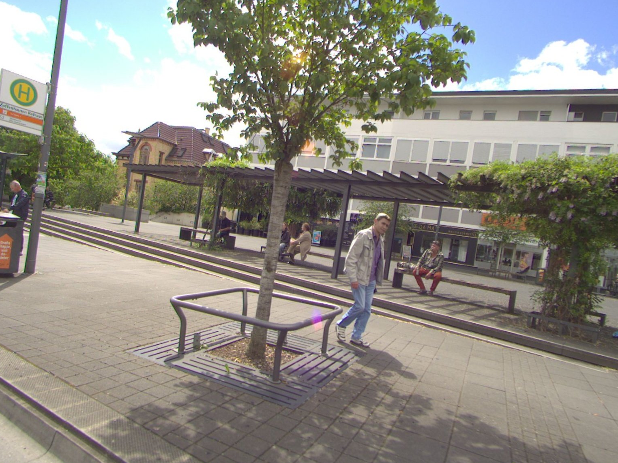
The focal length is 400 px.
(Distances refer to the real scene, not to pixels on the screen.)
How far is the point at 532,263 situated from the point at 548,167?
997 inches

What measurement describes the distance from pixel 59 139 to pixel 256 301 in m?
21.8

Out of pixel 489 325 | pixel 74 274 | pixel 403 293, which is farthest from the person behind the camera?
pixel 403 293

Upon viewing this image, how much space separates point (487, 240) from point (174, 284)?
2782 centimetres

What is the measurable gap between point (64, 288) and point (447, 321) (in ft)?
21.4

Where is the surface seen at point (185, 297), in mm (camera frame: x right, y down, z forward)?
(-2159, 1115, 6875)

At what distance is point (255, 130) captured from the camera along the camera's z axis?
14.4 feet

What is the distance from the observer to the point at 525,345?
631 cm

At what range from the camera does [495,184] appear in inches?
304

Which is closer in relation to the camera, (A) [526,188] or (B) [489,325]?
(B) [489,325]

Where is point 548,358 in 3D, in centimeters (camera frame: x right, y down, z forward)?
(342, 176, 581)

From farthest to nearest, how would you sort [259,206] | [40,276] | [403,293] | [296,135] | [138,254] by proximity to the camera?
[259,206], [138,254], [403,293], [40,276], [296,135]

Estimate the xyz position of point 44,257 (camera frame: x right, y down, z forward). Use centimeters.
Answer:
(-662, 62, 979)

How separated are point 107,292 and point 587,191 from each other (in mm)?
8215

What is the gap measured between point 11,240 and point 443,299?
29.4 ft

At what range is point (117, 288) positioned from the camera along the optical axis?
22.9 ft

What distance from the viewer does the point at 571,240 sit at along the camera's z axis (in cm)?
739

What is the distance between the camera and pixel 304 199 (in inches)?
555

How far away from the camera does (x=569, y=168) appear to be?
715cm

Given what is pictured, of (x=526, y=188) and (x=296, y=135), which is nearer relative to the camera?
(x=296, y=135)

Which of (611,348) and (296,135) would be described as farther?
(611,348)

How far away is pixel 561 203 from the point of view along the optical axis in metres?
7.03

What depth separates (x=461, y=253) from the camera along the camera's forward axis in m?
32.3
